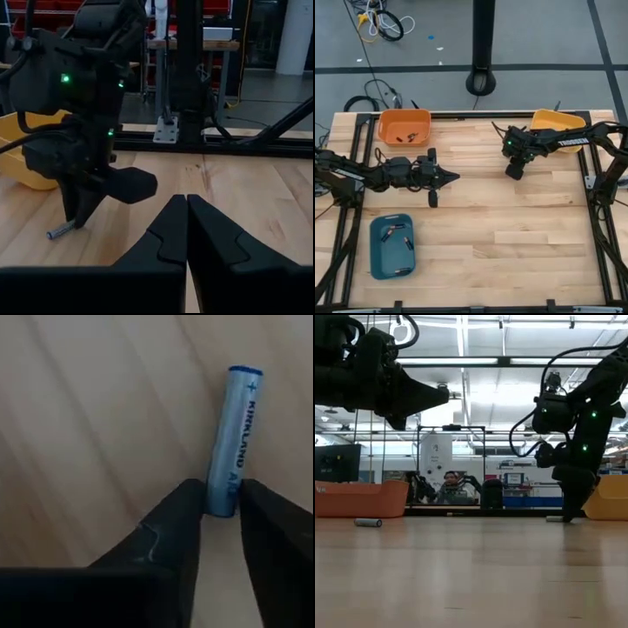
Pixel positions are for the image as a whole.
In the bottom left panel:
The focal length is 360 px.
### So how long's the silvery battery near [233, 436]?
42 millimeters

